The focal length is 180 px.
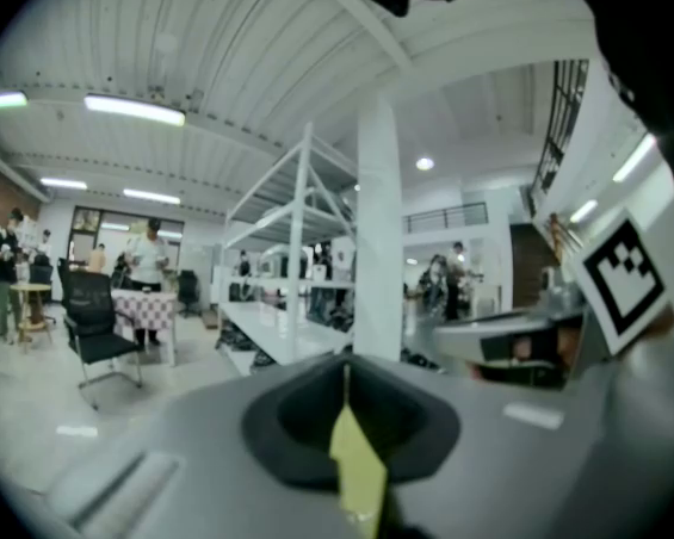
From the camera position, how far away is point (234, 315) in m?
1.700

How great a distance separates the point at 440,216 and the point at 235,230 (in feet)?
22.504

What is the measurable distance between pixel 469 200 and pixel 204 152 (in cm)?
759.9

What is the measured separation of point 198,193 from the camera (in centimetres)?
296.0

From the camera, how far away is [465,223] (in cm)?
547.0

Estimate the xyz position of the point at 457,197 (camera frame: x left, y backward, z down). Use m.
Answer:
(-4.435, -5.591, -2.662)

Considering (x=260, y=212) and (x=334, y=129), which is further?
(x=260, y=212)

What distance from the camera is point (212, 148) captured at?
6.710 ft

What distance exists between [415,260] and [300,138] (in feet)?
19.473

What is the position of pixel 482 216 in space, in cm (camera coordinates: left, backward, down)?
(-504.8, -505.8, -183.7)

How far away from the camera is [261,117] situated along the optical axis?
5.340 ft

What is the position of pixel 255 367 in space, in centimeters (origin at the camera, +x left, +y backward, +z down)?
(65.9, -129.1, 79.9)

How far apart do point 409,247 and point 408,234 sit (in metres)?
0.531

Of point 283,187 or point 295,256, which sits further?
point 283,187

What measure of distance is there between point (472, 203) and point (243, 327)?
7286 millimetres

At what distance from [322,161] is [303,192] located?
0.416m

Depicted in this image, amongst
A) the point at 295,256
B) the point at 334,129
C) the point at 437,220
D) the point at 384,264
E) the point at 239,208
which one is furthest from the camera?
the point at 437,220

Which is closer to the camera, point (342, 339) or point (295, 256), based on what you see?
point (295, 256)

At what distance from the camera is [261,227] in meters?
1.200

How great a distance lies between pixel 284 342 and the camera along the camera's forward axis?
3.558 feet

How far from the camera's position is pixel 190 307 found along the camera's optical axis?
12.204 feet

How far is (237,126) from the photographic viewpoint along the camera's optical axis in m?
1.720

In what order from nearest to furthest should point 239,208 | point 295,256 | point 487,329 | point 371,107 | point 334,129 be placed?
point 487,329 → point 295,256 → point 371,107 → point 334,129 → point 239,208
